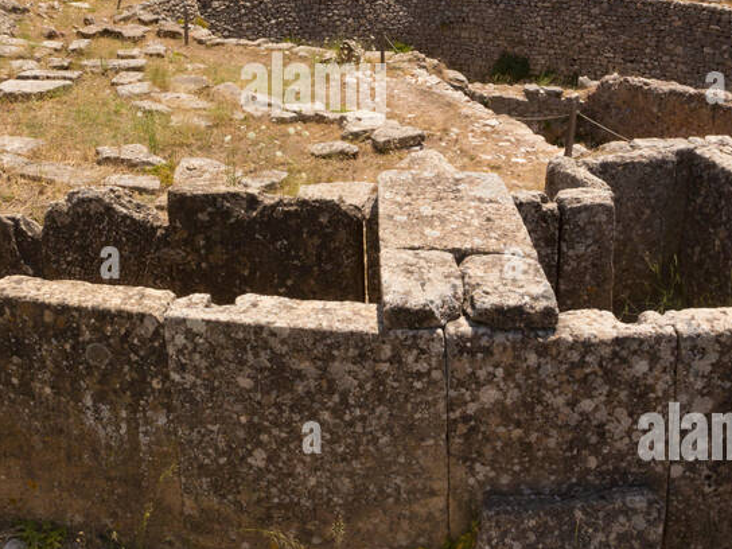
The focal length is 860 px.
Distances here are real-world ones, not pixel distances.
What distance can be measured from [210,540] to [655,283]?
12.6 ft

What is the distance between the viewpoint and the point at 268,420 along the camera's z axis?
3.89 metres

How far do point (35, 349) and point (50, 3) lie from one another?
632 inches

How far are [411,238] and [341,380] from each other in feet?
3.05

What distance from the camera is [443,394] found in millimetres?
3798

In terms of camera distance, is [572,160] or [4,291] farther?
[572,160]

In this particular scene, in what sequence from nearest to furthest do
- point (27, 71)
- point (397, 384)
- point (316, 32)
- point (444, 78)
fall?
point (397, 384) → point (27, 71) → point (444, 78) → point (316, 32)

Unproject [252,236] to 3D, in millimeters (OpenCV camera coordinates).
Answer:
(-703, -246, 5243)

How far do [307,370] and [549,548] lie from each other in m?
1.25

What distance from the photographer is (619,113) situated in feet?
47.9

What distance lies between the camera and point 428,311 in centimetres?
369

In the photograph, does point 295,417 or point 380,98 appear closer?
point 295,417

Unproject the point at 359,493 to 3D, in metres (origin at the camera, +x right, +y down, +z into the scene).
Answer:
(-0.04, 0.94, 3.96)

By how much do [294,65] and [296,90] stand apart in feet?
5.84

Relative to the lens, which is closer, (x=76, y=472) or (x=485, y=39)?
(x=76, y=472)

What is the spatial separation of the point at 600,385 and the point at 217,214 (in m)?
2.51

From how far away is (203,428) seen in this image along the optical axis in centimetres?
397

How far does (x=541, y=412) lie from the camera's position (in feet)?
12.6

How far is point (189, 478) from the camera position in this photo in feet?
13.4

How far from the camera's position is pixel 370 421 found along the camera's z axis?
3825 mm

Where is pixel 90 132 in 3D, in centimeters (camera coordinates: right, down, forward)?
(-337, -173, 1018)

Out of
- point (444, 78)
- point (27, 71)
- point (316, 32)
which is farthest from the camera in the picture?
point (316, 32)

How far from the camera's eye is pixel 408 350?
3.73 m
